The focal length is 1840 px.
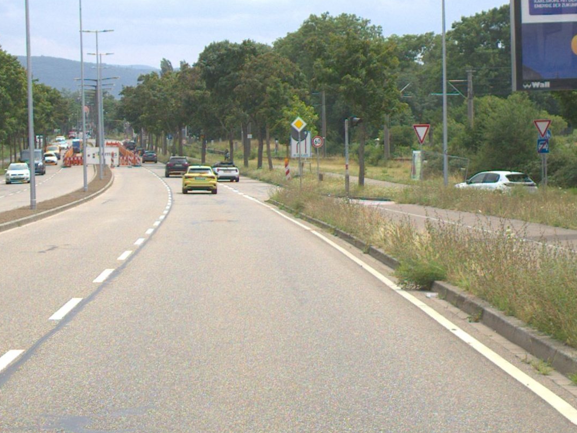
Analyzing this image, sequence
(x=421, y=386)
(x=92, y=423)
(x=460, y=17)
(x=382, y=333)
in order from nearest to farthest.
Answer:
(x=92, y=423)
(x=421, y=386)
(x=382, y=333)
(x=460, y=17)

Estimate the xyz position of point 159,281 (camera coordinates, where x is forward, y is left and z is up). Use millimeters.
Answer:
(23200, 1627, -809)

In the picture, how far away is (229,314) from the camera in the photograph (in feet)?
59.2

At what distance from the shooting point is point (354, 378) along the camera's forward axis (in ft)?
42.2

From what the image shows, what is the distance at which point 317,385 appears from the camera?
12.5 meters

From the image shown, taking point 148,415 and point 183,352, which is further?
point 183,352

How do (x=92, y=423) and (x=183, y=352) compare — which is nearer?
(x=92, y=423)

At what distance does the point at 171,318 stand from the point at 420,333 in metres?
2.77

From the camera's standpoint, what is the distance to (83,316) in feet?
57.9

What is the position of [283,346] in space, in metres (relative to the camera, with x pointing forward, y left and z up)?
(15.15, 0.04, -1.06)

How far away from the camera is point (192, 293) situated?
826 inches

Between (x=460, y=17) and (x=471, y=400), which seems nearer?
(x=471, y=400)

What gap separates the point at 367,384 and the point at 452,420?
1841mm

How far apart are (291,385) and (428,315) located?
591 cm

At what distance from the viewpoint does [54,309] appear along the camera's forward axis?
730 inches

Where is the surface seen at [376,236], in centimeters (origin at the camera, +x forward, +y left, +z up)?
(3379, -160, -37)

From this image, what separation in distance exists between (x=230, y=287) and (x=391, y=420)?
36.7ft

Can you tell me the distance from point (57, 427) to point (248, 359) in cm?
380

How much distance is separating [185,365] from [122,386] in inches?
53.5

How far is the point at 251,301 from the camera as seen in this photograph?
19634 mm

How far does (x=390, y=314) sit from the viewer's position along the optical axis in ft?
59.7

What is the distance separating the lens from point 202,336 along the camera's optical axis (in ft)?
52.5

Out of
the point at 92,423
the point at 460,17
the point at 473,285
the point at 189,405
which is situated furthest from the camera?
the point at 460,17
